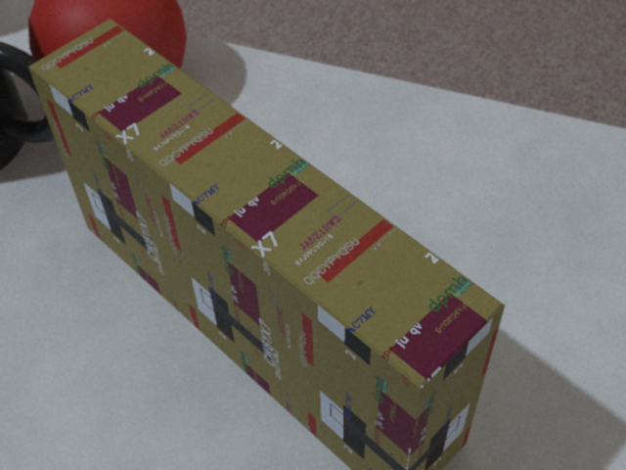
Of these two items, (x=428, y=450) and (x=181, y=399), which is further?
(x=181, y=399)

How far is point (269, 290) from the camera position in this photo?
0.847 ft

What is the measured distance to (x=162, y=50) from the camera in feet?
1.24

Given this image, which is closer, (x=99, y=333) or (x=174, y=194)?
(x=174, y=194)

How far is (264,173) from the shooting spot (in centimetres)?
26.6

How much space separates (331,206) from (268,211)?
0.73 inches

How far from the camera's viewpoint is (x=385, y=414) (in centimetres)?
24.9

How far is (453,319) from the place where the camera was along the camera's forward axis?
0.23 m

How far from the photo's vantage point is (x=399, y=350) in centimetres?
22.8

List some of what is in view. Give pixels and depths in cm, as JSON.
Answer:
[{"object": "box", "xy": [271, 257], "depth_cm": 24.7}]

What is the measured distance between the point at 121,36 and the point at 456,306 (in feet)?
0.51

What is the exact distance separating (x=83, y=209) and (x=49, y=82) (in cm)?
7.5

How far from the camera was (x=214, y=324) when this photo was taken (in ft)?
1.05

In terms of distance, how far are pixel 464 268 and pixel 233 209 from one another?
13.0 centimetres

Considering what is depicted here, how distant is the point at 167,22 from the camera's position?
1.245 ft

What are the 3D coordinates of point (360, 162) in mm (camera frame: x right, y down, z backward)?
(21, -33, -391)

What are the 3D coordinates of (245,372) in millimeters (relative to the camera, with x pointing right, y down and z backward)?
(-25, 51, -326)

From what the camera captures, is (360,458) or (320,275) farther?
(360,458)
